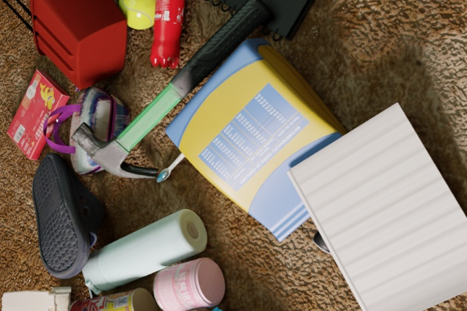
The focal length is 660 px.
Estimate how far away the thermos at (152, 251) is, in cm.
96.8
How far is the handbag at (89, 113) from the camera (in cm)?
107.2
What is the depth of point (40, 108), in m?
1.157
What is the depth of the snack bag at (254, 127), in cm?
81.9
